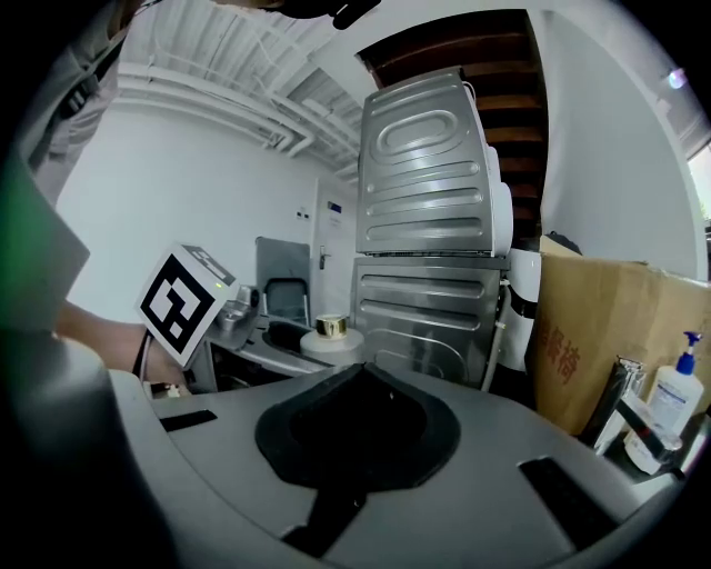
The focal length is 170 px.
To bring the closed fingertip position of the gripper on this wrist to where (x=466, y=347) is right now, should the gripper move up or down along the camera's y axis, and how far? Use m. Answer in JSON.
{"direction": "down", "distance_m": 0.134}

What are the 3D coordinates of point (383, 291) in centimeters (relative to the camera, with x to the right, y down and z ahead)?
(7.6, 3.1, 57.6)

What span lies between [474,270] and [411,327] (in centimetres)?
25.7

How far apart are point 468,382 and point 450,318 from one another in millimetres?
213

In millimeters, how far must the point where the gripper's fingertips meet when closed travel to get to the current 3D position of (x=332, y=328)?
53

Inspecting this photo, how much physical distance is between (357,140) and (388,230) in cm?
173.2

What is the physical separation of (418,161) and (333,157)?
2.24 metres

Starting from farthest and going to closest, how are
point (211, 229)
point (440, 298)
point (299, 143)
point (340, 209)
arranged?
point (340, 209) > point (299, 143) > point (211, 229) > point (440, 298)

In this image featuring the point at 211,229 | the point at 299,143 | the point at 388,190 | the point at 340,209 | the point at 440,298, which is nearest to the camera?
the point at 440,298

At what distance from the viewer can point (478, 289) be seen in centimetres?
40.6

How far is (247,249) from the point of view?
1470 mm

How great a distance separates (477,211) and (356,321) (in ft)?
1.83

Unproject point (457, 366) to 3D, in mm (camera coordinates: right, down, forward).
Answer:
(287, 251, 435)

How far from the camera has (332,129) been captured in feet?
4.50

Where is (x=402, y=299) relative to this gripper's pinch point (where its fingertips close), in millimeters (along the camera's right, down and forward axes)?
(141, 2, 430)

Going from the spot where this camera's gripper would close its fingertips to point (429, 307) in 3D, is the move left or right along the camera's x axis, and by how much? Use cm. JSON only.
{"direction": "right", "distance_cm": 21.2}

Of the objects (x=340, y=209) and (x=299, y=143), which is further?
(x=340, y=209)

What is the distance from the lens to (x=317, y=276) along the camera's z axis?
2248 millimetres

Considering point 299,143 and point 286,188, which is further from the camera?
point 286,188

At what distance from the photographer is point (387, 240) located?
1.833 feet

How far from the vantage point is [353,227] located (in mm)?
2781

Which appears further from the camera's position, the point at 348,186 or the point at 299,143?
the point at 348,186

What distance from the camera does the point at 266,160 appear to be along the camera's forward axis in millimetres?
1481

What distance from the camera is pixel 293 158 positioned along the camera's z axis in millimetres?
1742

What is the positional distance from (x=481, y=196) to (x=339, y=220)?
2344 millimetres

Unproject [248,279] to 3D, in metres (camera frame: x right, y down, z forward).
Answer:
(-1.145, -0.033, 1.503)

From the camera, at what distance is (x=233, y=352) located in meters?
0.10
